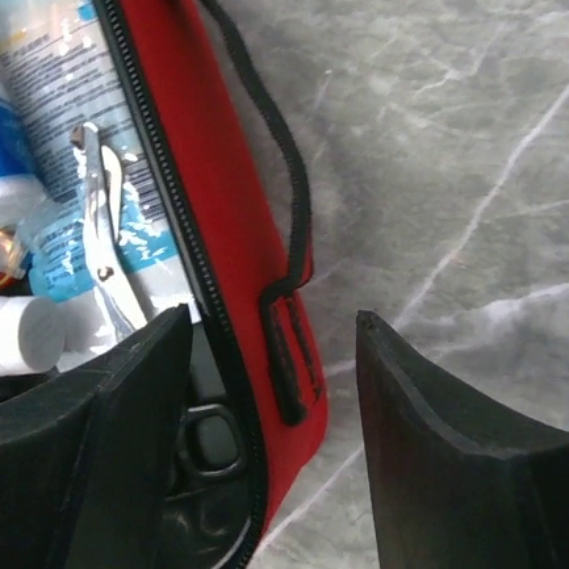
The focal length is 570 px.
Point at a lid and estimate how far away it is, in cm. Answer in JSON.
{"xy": [20, 333], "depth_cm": 20.1}
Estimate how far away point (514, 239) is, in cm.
20.6
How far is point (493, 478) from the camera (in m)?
0.045
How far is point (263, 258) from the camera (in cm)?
18.3
